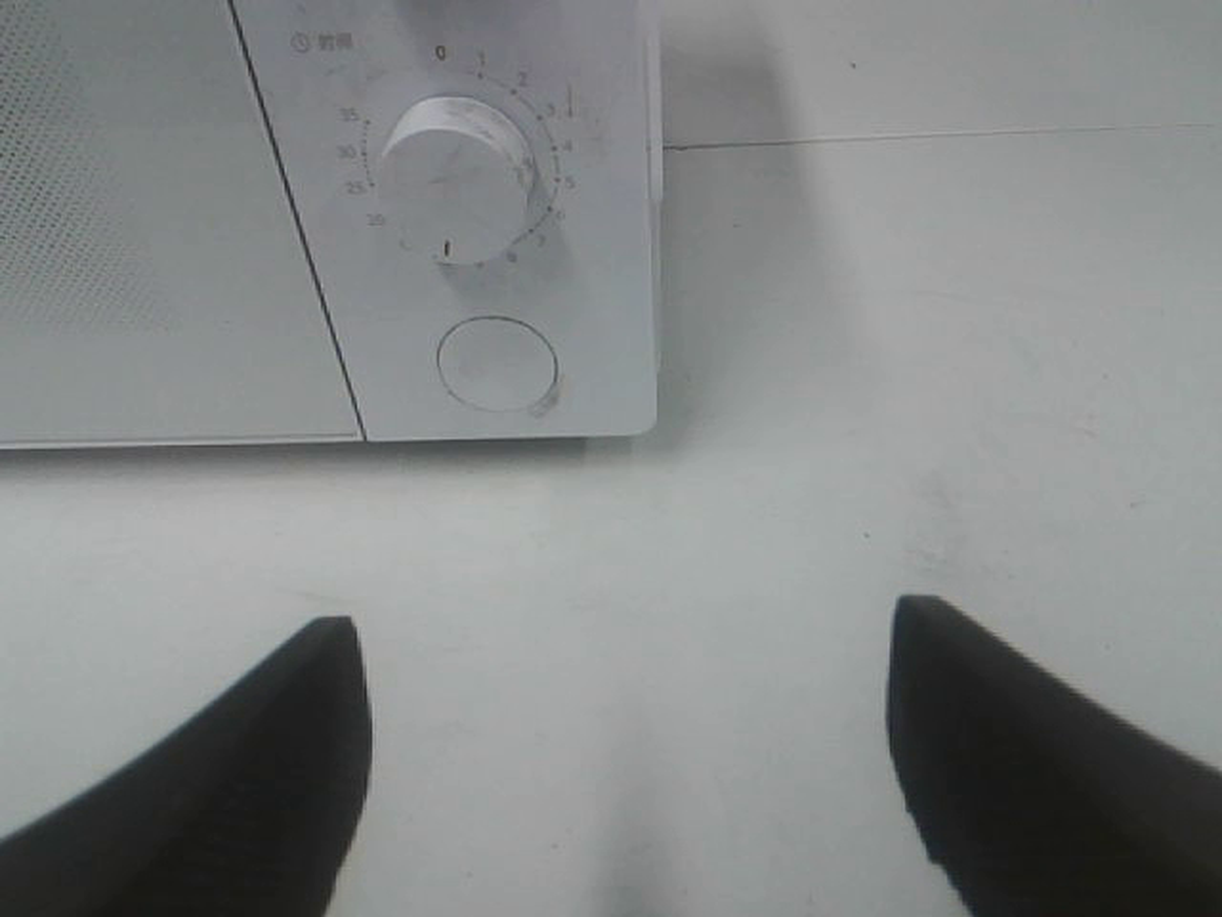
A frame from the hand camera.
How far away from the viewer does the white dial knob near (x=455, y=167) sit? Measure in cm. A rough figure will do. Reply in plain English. From where the picture was taken, the white dial knob near (x=455, y=167) is about 22 centimeters away.
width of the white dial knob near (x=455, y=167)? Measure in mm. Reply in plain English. The width of the white dial knob near (x=455, y=167) is 37 millimeters.
